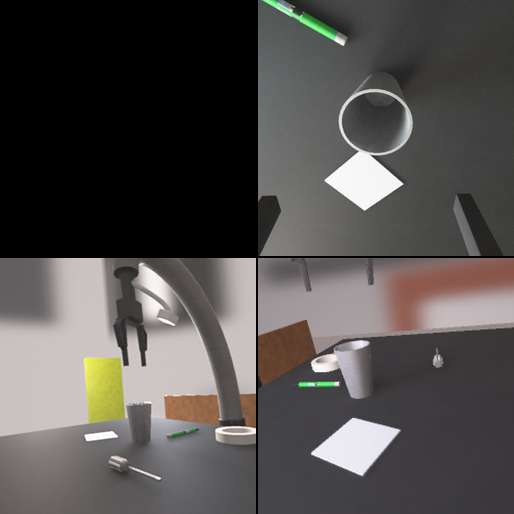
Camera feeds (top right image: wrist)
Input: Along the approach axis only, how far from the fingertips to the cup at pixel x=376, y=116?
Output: 18.7 centimeters.
